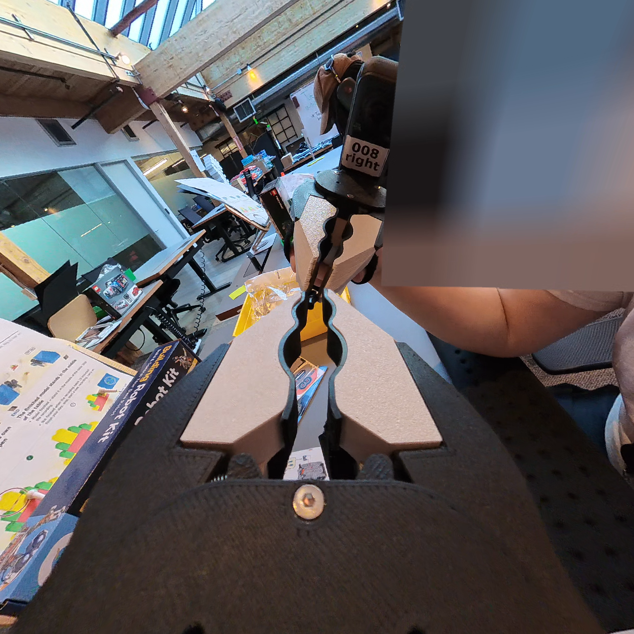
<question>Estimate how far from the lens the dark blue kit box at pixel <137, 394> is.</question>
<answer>14.9 in</answer>
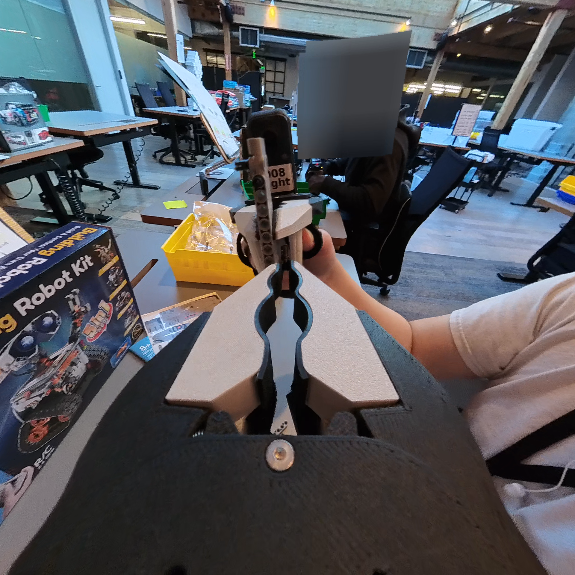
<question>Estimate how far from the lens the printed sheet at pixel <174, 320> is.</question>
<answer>20.2 in</answer>
